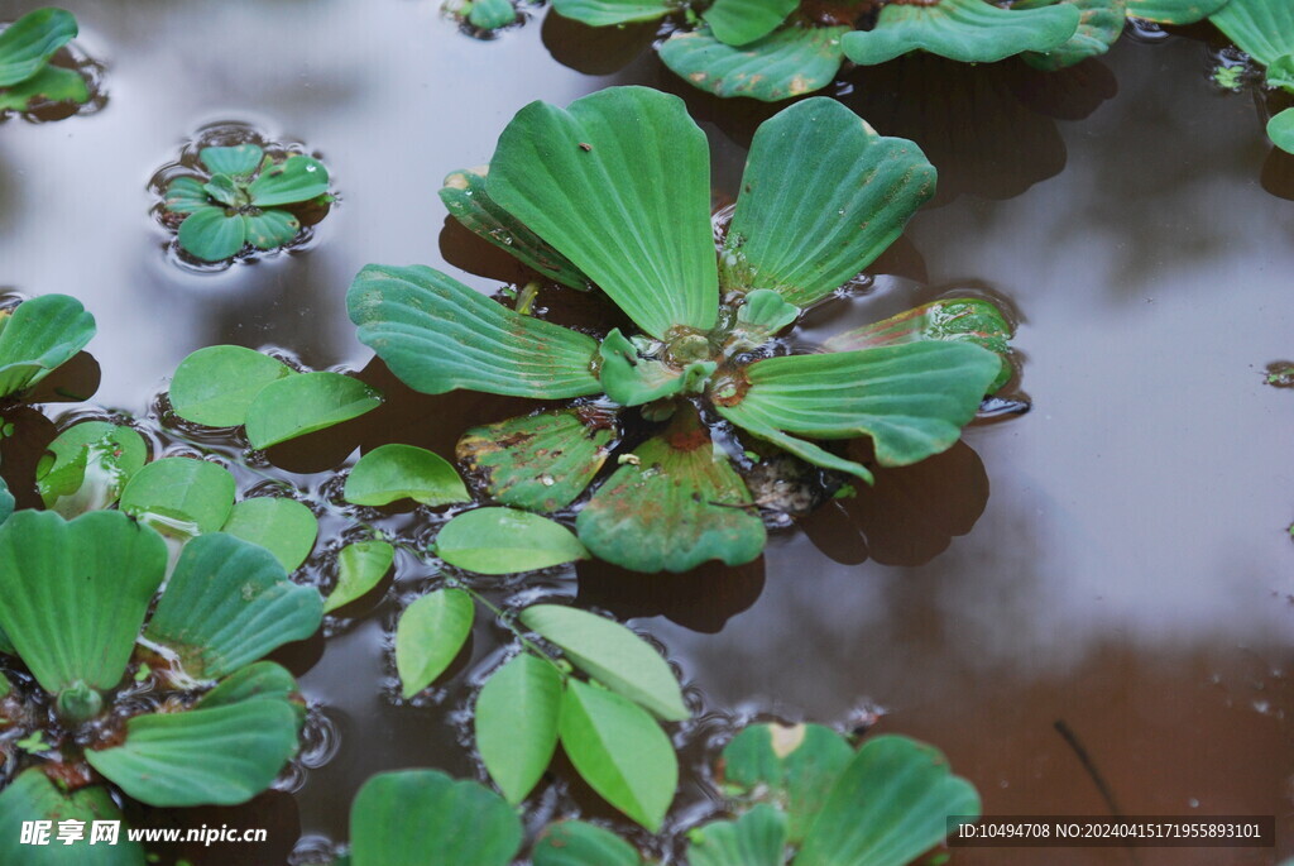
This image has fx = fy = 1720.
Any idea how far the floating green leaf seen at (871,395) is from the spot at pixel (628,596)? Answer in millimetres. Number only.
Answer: 72
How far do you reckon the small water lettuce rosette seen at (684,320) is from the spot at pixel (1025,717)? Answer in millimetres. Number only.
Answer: 124
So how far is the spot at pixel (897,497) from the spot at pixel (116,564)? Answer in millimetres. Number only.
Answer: 176
